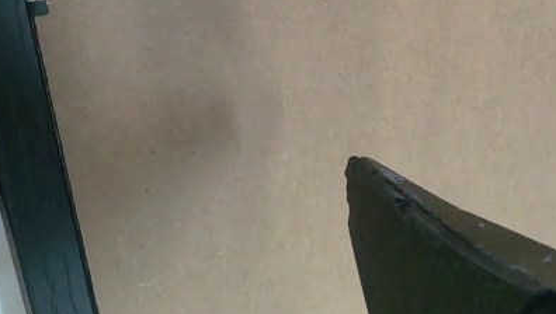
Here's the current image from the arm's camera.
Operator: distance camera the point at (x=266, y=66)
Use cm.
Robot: 17.8 centimeters.
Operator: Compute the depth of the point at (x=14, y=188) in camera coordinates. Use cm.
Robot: 13.7 centimeters.
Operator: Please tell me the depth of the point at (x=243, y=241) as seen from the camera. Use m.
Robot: 0.189 meters.
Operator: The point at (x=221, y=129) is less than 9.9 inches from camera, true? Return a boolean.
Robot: True
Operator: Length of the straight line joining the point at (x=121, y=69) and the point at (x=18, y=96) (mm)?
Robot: 29 millimeters.
